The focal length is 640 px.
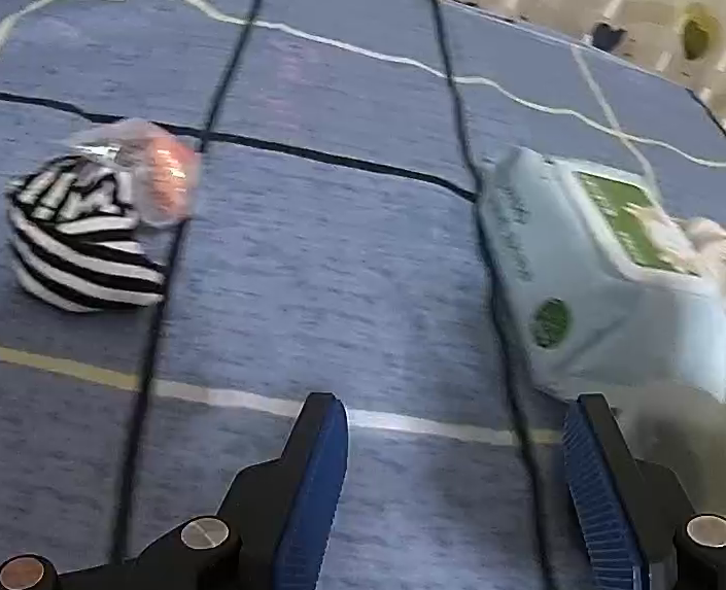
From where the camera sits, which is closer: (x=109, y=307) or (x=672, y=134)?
(x=109, y=307)

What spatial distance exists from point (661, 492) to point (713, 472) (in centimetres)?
16.8

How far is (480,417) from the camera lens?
27.6cm

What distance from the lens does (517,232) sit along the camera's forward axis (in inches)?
12.77

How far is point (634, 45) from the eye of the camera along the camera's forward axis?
0.698m

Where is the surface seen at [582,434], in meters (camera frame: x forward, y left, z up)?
(0.106, -0.038, -0.025)

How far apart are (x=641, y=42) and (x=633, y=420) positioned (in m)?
0.644

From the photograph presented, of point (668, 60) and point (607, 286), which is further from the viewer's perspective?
point (668, 60)

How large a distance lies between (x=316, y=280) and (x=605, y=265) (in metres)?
0.134

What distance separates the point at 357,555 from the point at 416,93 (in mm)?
333

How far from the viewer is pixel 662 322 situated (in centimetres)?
25.9

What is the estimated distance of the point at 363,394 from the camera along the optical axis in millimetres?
266

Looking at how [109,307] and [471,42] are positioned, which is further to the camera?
[471,42]

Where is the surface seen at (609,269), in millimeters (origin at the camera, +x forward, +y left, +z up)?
(265, -108, 11)

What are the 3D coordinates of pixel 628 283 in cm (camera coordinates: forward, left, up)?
(25.8, -11.5, 0.4)

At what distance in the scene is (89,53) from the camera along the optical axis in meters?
0.359

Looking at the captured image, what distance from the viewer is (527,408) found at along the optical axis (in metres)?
0.286

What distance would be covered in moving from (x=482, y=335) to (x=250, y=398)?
0.396ft

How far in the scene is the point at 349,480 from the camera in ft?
0.785

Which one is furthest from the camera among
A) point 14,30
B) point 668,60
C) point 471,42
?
point 668,60

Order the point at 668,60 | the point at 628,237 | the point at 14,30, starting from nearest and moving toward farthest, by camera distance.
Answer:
the point at 628,237
the point at 14,30
the point at 668,60

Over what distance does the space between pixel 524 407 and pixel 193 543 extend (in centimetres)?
22.8

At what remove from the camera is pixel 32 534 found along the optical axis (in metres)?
0.187
